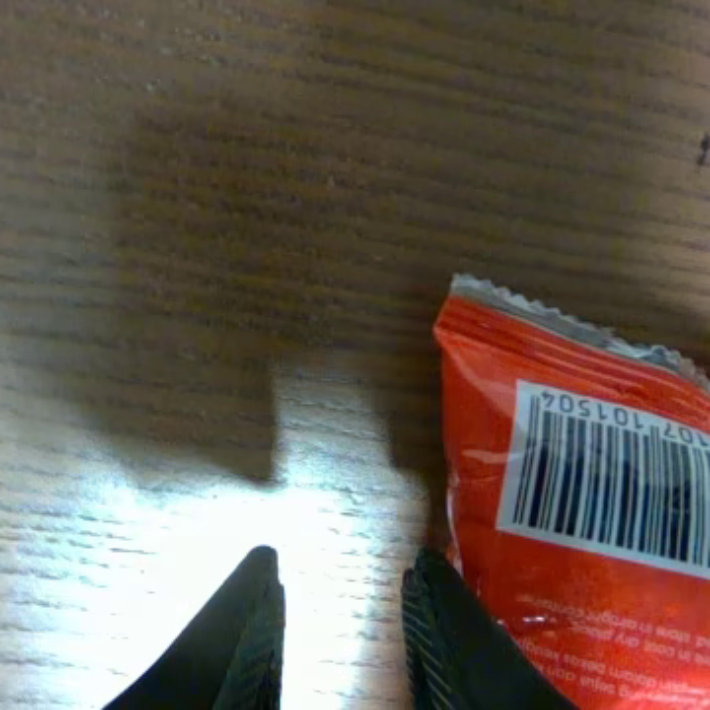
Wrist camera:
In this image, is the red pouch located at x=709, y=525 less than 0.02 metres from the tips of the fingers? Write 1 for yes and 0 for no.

0

